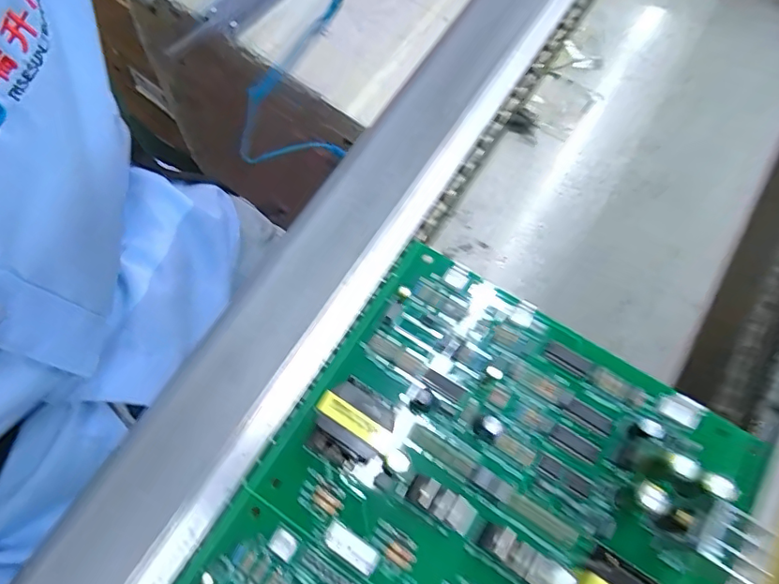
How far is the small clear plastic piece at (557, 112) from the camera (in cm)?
40.3
